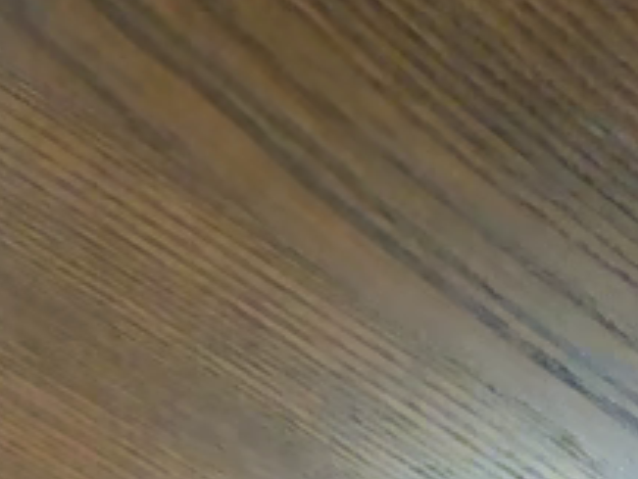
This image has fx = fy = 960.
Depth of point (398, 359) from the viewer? Around 170 millimetres.
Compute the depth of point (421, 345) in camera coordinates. Point (421, 345) sits about 168 millimetres away.
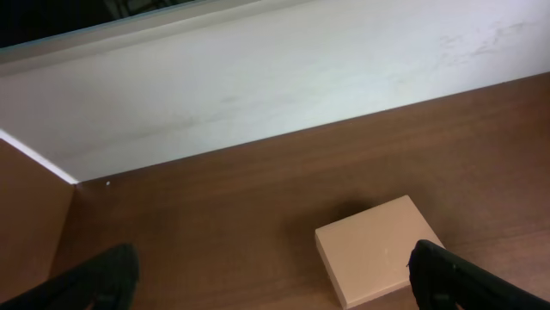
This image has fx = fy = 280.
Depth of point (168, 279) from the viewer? Around 621 millimetres.
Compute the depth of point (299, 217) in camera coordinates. Point (299, 217) sits about 662 millimetres away.
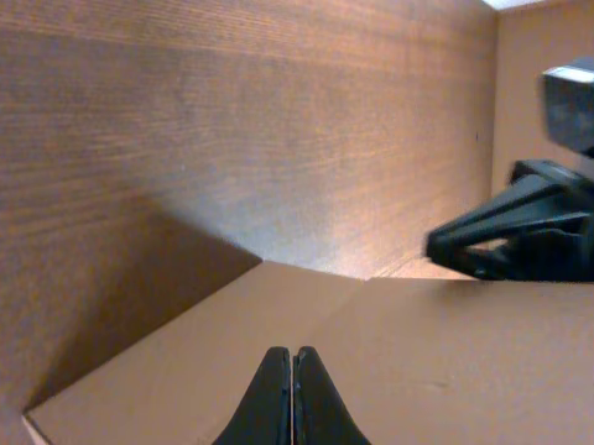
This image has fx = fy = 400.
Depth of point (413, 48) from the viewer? Around 517 millimetres.
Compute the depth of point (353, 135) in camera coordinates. Point (353, 135) sits about 424 millimetres away.
